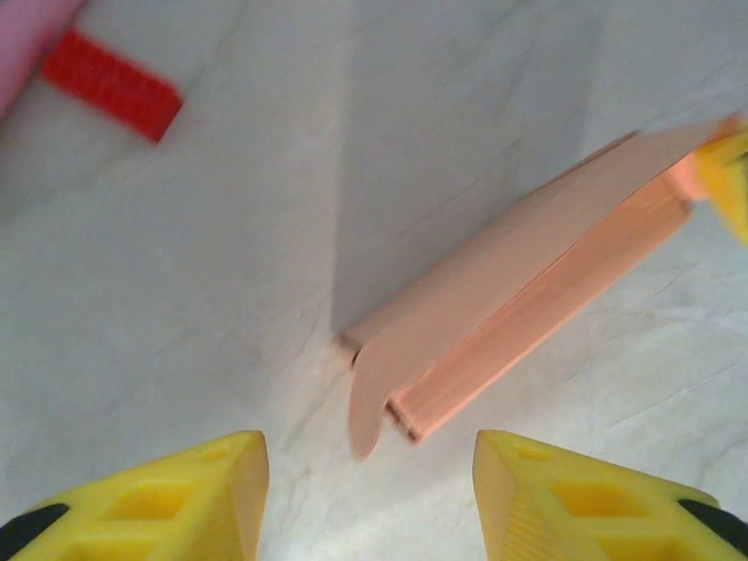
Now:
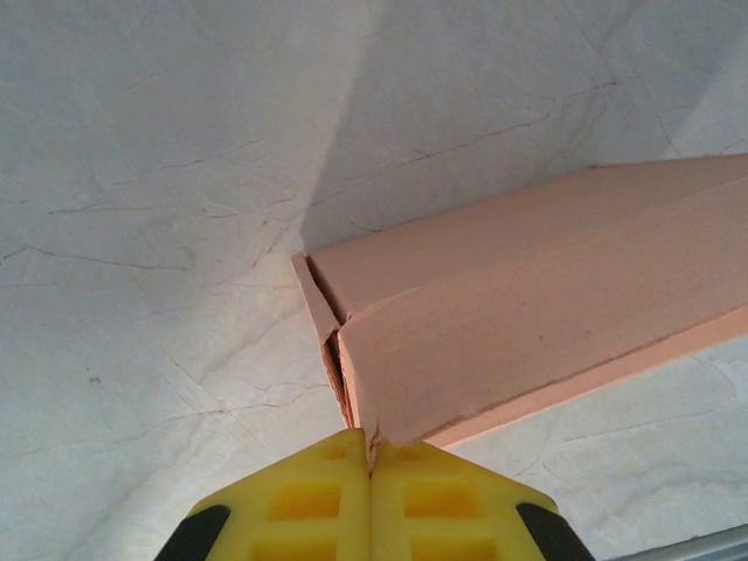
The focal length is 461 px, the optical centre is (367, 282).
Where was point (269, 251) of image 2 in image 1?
[311, 335]
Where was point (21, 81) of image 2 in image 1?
[128, 271]
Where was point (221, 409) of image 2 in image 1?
[308, 469]
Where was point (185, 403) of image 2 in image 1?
[279, 473]
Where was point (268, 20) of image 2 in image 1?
[269, 184]
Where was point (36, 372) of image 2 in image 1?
hidden
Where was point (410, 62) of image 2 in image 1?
[369, 177]
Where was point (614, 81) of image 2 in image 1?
[518, 140]
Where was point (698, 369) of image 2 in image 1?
[700, 329]
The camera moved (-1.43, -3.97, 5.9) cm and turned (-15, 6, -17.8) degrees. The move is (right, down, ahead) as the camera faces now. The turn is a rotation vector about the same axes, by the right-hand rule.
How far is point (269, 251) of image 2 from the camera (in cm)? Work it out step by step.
In image 1: (311, 335)
Lens distortion: small
With the camera's turn undone = (311, 335) rotated by (15, -6, 17.8) degrees = (266, 187)
Shift in y = 187 − 251 = -64 px
Pixels from centre = 187 − 282 = -95 px
Depth = (focal length × move down − pixels from centre × move ahead) / shift = (461 × (-3.97) − (-95) × 5.9) / (-64) = (-1830.17 − (-560.5)) / (-64) = -1269.67 / (-64) = 19.8 cm
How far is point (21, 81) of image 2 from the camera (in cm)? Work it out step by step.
In image 1: (128, 271)
Lens distortion: small
With the camera's turn undone = (128, 271) rotated by (15, -6, 17.8) degrees = (82, 51)
Shift in x = 82 − 21 = 61 px
Pixels from centre = 82 − 367 = -285 px
Depth = (focal length × move right − pixels from centre × move ahead) / shift = (461 × (-1.43) − (-285) × 5.9) / 61 = (-659.23 − (-1681.5)) / 61 = 1022.27 / 61 = 16.8 cm
